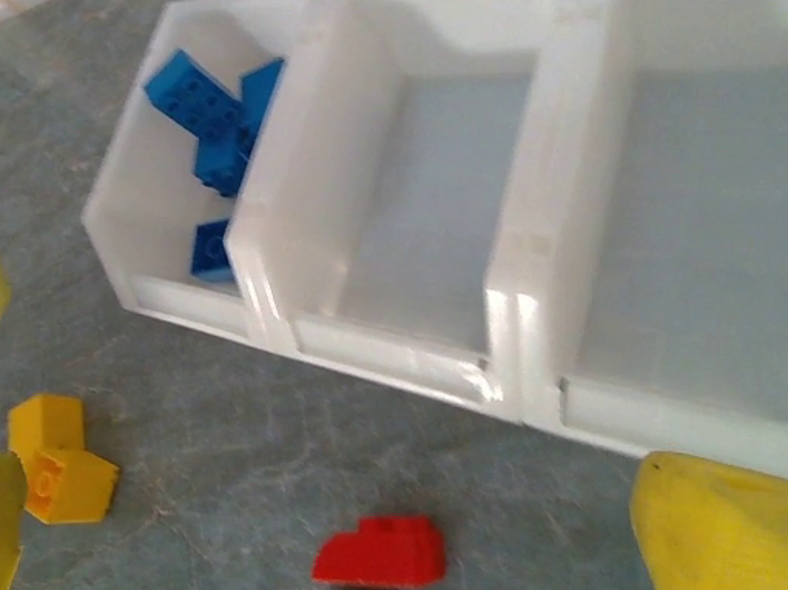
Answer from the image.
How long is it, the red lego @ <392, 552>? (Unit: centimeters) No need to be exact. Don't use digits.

Five centimetres

